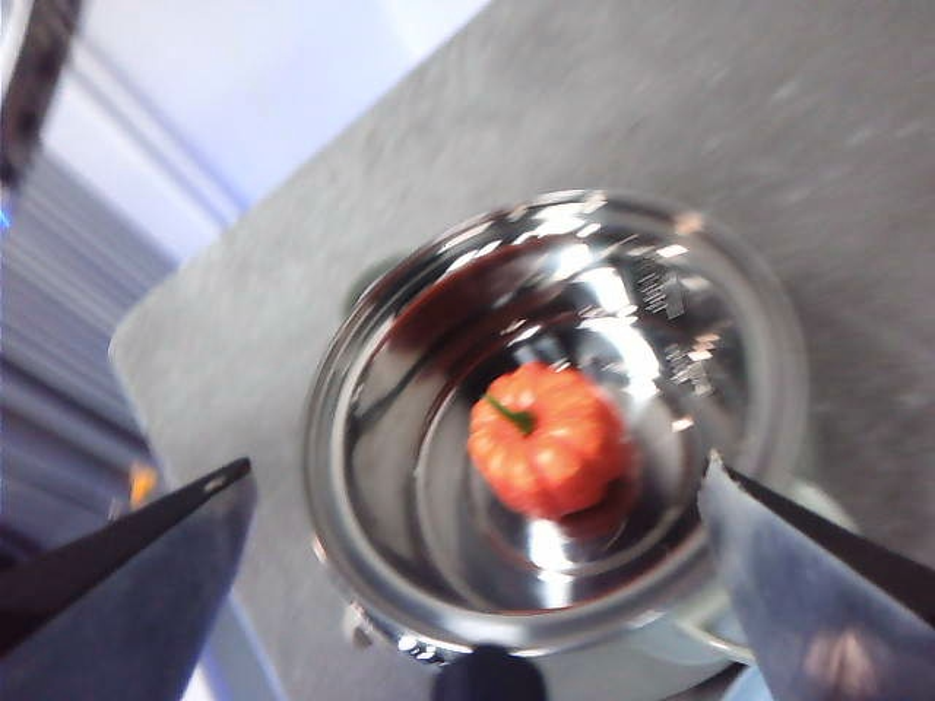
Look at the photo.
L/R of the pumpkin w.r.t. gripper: right
